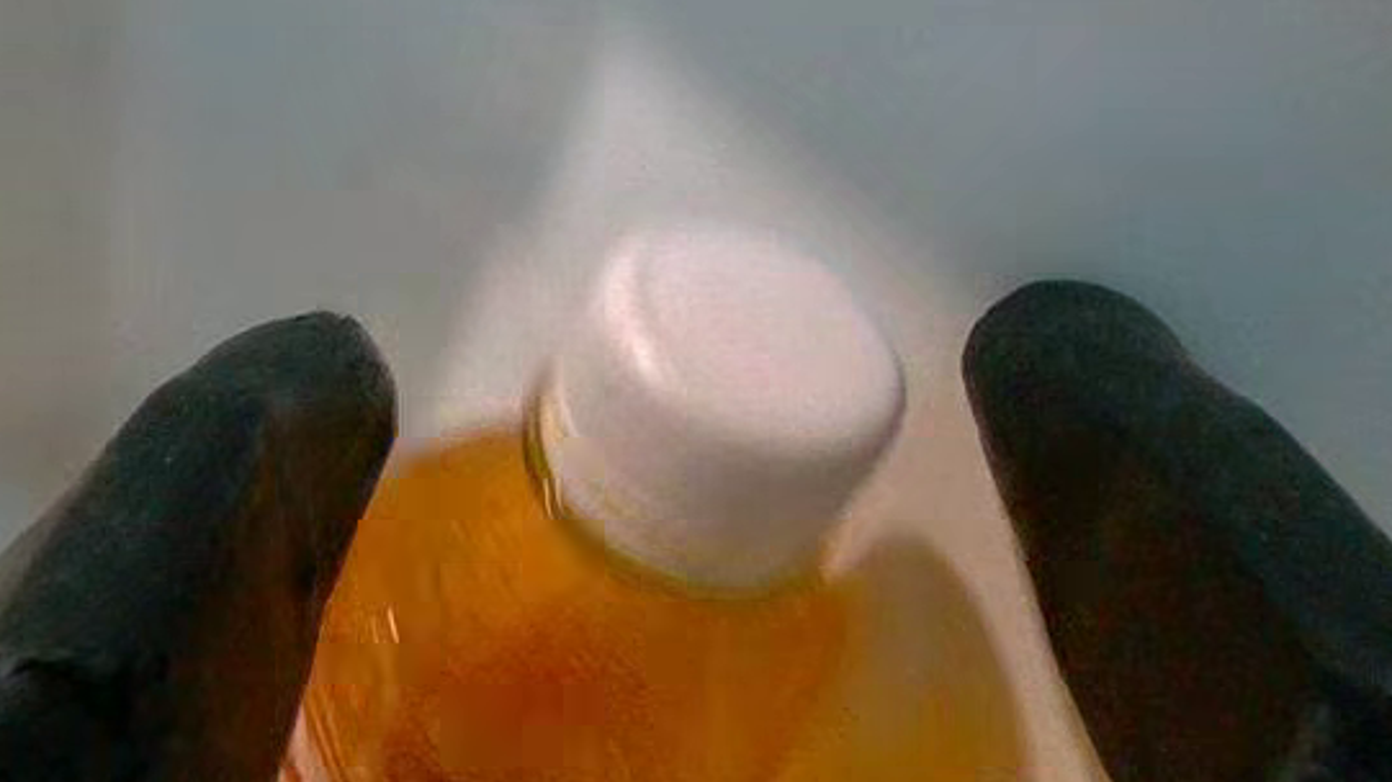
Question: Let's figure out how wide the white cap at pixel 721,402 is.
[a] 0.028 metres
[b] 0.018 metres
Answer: a

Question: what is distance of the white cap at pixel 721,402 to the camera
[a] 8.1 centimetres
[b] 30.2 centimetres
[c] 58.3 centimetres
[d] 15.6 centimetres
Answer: a

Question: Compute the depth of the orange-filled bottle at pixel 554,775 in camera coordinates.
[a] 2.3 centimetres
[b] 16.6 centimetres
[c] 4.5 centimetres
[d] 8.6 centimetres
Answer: d

